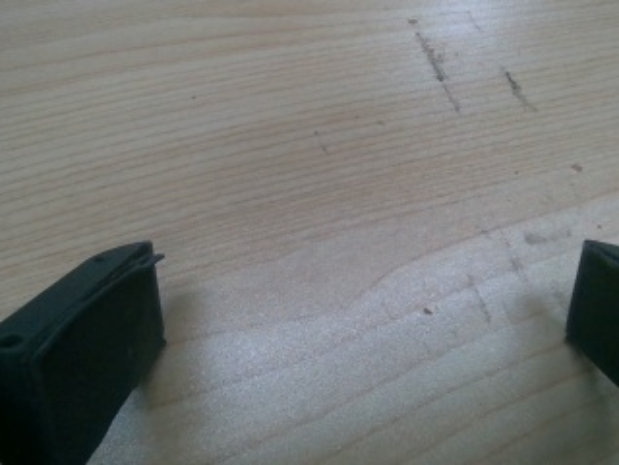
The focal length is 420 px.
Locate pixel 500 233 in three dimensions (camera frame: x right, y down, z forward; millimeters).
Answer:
(49, 0, 107)

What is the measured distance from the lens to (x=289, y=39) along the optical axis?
14.0 centimetres

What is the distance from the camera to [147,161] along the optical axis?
0.392ft

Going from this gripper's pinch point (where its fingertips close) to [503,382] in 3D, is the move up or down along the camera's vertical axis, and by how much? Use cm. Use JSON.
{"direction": "down", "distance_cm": 2.5}

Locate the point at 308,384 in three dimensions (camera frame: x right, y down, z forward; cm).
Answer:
(0.0, 3.3, 9.2)

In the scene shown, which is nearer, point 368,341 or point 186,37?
point 368,341

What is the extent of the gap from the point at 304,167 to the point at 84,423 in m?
0.08

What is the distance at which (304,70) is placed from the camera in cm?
13.4

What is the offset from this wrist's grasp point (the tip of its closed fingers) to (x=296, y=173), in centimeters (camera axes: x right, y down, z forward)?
(-1.6, -2.4, 0.3)

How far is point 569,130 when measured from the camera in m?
0.12

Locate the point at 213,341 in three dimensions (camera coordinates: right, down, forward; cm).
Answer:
(-2.2, 2.5, 9.7)

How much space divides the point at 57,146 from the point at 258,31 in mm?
73

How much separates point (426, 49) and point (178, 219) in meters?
0.10

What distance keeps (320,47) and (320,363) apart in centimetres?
10.0

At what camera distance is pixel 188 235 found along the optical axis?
0.11 meters

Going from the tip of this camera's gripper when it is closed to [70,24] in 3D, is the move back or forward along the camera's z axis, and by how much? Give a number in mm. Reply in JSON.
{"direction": "forward", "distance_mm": 32}

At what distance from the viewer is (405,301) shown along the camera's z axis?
99mm

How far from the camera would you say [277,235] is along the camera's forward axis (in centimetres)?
10.8

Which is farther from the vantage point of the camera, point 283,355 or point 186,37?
point 186,37

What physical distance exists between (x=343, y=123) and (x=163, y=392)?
8.5 cm

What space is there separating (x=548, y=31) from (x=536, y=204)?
0.07 metres

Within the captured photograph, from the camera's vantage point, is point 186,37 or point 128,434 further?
point 186,37

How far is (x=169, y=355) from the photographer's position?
96mm

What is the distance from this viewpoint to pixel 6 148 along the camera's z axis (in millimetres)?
123

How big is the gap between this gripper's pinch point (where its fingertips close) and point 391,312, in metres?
0.02
